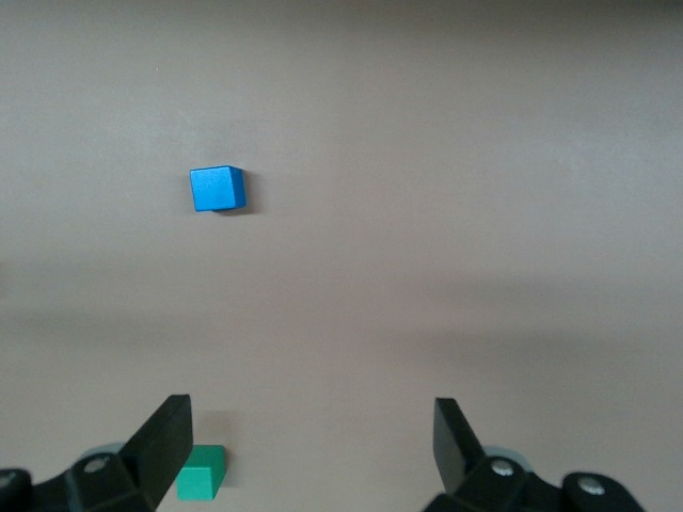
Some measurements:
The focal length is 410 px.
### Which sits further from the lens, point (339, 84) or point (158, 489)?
Point (339, 84).

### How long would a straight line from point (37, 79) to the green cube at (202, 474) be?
~55.1 centimetres.

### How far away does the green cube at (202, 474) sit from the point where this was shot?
~54.6 centimetres.

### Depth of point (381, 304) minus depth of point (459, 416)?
~41.8 centimetres.

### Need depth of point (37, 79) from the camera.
~51.6 centimetres.

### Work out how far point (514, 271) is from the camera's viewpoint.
~53.8 centimetres.

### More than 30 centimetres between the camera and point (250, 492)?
Yes.

